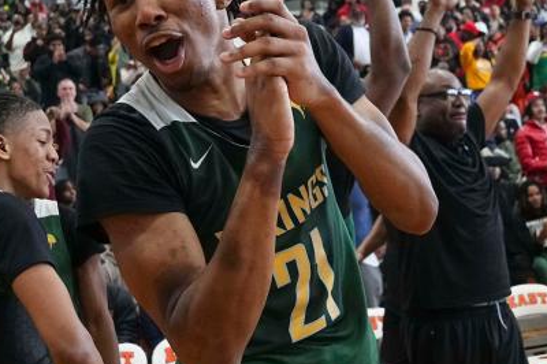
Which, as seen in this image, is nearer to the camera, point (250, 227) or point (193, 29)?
point (250, 227)

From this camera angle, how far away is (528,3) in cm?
400

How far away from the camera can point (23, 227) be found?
2.57 meters

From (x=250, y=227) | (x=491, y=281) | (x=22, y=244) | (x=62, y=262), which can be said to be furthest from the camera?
(x=491, y=281)

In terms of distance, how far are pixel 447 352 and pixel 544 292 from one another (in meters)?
4.09

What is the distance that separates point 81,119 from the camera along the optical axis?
11.9 m

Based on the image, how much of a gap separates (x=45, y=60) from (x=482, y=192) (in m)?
11.2

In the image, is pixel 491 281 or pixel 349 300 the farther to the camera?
pixel 491 281

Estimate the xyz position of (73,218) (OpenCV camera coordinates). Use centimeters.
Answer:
(-62, 11, 320)

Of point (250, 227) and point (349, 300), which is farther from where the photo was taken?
point (349, 300)

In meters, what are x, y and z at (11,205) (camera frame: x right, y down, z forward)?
(-0.66, 0.06, 2.61)

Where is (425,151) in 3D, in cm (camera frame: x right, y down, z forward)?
(62, -13, 414)

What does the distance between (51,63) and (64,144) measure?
379cm

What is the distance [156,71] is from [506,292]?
102 inches

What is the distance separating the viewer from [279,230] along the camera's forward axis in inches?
72.4

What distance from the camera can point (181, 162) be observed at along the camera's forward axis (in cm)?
186

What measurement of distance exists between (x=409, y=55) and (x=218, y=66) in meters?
1.79

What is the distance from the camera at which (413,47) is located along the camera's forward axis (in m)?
3.75

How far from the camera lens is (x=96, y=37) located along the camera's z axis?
15.4m

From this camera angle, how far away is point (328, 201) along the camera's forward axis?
1.98 metres

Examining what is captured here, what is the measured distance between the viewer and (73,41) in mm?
16040

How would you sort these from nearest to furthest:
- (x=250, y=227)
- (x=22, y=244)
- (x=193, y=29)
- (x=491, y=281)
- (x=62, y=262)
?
(x=250, y=227), (x=193, y=29), (x=22, y=244), (x=62, y=262), (x=491, y=281)

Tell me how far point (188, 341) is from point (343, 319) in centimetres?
41
